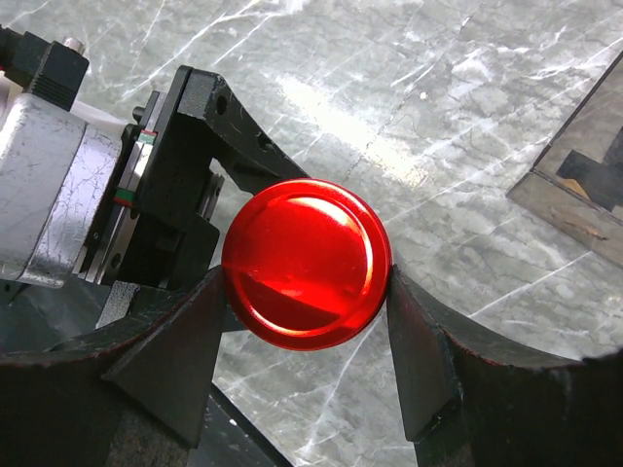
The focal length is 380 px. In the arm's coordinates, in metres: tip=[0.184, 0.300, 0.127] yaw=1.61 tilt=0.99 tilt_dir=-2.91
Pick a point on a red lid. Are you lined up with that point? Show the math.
Red lid: at (306, 262)
Where the gripper would land, going straight down: (304, 279)
Error right in the picture ≈ 0.004 m
Error up in the picture ≈ 0.006 m
Picture right, in the arm's axes = (cos(yaw), sin(yaw)) = (cos(1.61), sin(1.61)) = (-0.039, 0.999)
Picture up, in the arm's axes = (-sin(yaw), cos(yaw)) = (-0.999, -0.039)
Move = error right × picture right + error up × picture up = 0.004 × (-0.039, 0.999) + 0.006 × (-0.999, -0.039) = (-0.006, 0.004) m
Goal = tip + move = (0.184, 0.300) + (-0.006, 0.004) = (0.178, 0.304) m
Distance to move = √((-0.006)² + 0.004²) = 0.007 m
Lined up (within 0.02 m)? 0.007 < 0.02, so yes
